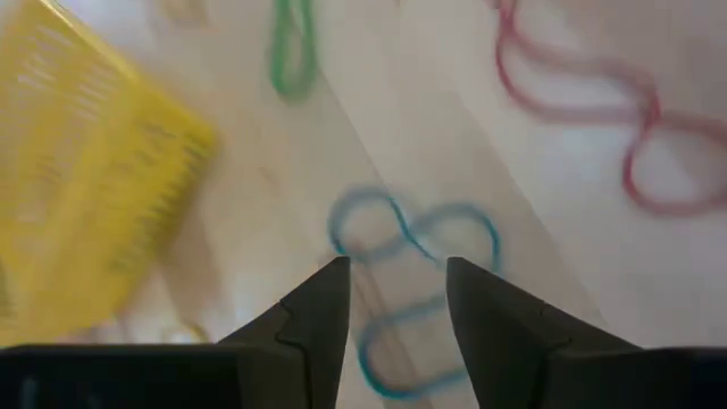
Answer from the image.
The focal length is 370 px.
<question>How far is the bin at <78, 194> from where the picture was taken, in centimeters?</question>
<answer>14.3</answer>
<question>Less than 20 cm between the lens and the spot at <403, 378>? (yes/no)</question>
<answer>yes</answer>
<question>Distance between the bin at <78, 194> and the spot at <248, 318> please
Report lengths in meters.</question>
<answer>0.086</answer>
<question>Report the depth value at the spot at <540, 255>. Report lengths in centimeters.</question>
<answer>12.7</answer>
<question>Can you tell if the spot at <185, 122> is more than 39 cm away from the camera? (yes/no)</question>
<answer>no</answer>
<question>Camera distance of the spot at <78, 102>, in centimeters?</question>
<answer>21.3</answer>
